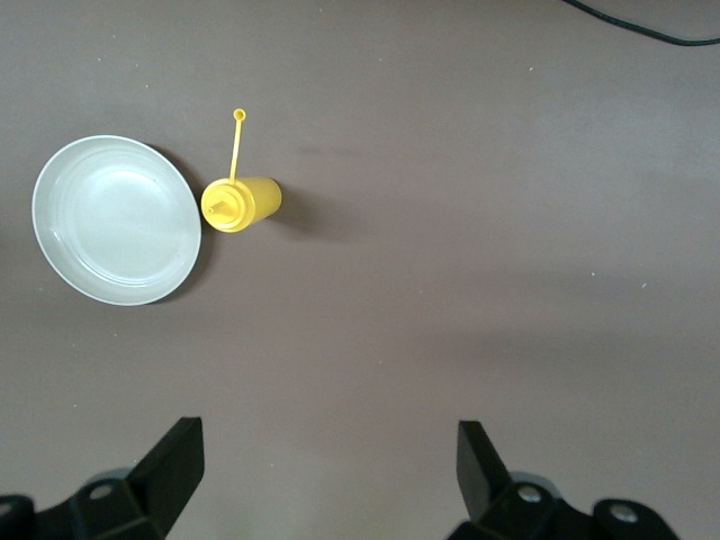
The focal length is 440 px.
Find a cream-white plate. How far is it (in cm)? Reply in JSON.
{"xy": [116, 216], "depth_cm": 51.8}
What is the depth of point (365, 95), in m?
0.484
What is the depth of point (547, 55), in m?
0.471
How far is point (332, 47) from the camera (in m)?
0.474
